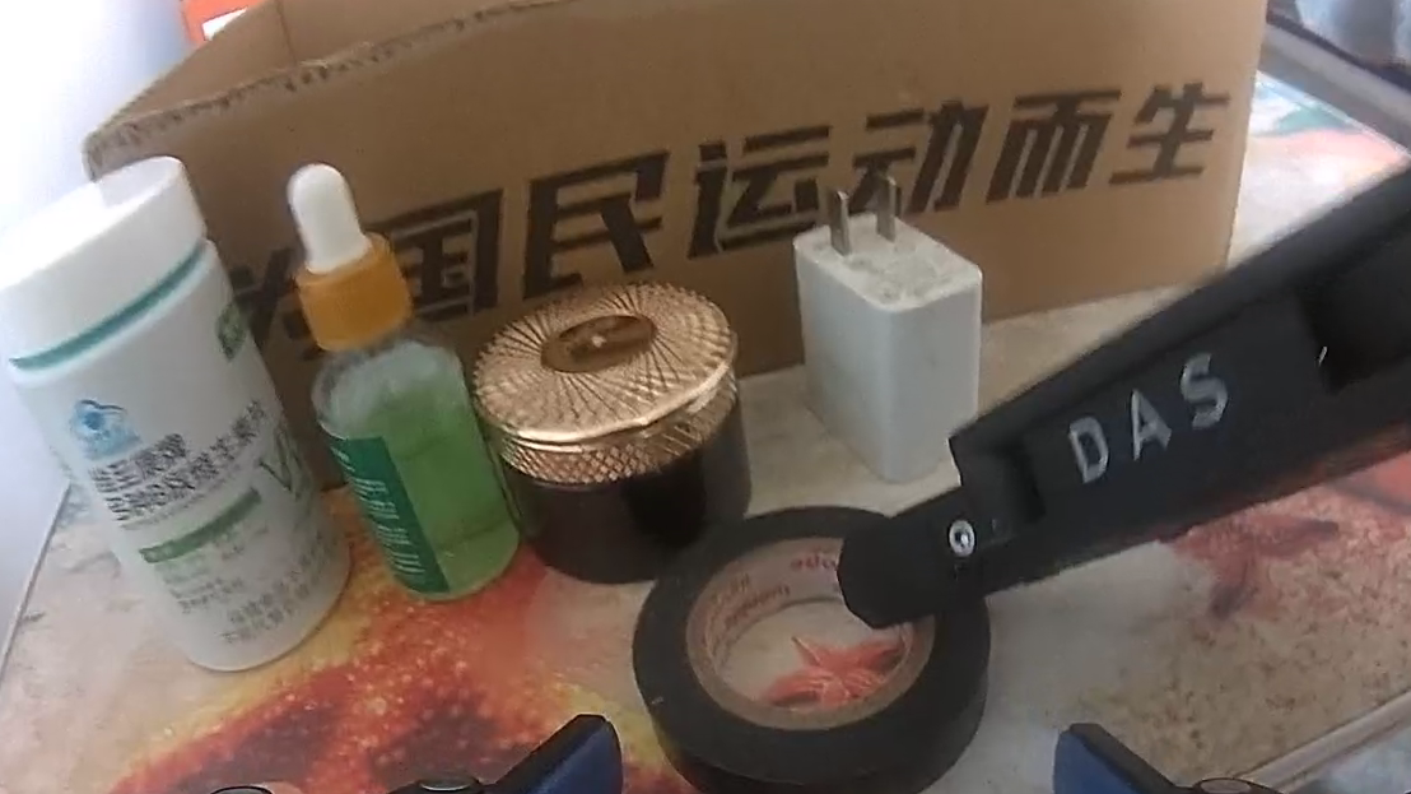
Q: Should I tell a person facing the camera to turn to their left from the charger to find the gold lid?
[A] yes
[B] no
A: [B]
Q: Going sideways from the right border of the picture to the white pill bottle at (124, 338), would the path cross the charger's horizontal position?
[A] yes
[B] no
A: [A]
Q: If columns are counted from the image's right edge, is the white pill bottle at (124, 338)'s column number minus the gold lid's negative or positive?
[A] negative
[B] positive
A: [B]
